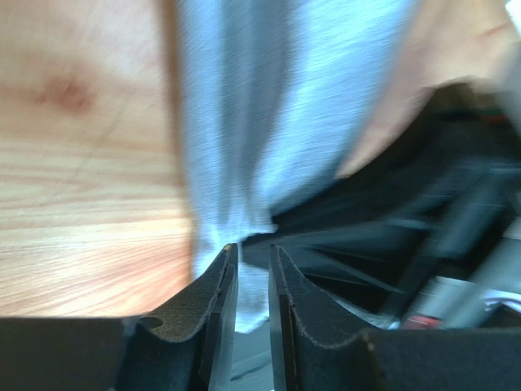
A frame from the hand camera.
* **forward reach from the jaw tips to the cloth located at x=286, y=60 (mm):** 63
* **end effector lateral offset to the cloth located at x=286, y=60 (mm; count right as positive):** 13
